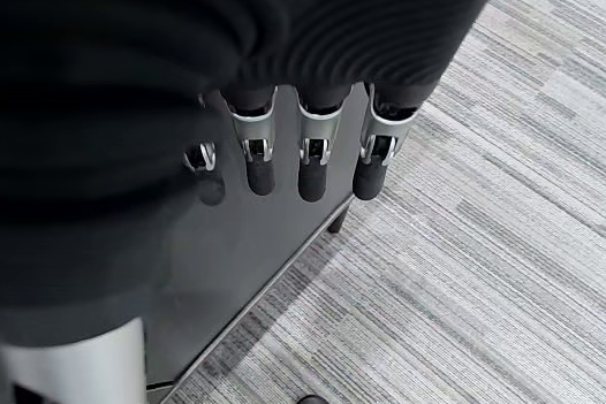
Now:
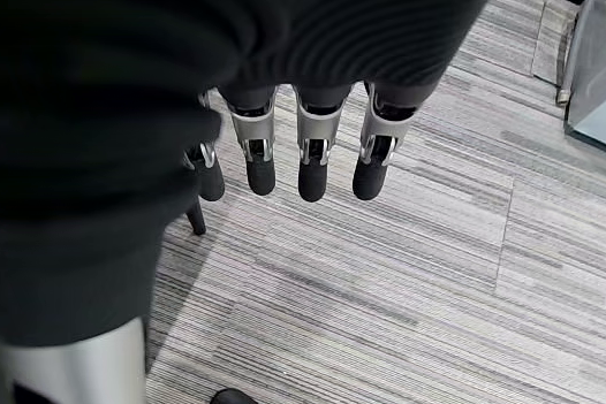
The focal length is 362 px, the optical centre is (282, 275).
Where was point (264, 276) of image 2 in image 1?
[384, 295]
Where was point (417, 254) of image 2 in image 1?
[571, 328]
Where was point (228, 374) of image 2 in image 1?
[321, 381]
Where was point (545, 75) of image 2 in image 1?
out of view
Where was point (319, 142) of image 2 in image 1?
on the gripper
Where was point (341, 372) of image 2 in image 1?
out of view
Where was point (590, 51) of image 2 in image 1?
out of view
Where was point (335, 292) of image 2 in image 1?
[459, 338]
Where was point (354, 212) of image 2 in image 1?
[508, 256]
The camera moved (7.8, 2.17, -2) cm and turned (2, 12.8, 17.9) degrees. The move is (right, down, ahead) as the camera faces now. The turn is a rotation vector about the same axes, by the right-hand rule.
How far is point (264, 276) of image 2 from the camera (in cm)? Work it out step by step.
In image 1: (384, 295)
Lens distortion: small
With the camera's turn undone = (384, 295) rotated by (-2, -12.8, -17.9) degrees = (305, 288)
Disparity in x = 305 - 264 = 41 px
Pixels from centre = 305 - 282 = 23 px
Depth = (focal length * move right - pixels from centre * move ahead) / disparity = (362 * 7.8 - 23 * (-2)) / 41 = (2823.6 - (-46)) / 41 = 2869.6 / 41 = 70.0 cm
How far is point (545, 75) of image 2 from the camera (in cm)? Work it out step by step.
In image 1: out of view, so can't triangulate
Depth by eye: about 92.5 cm
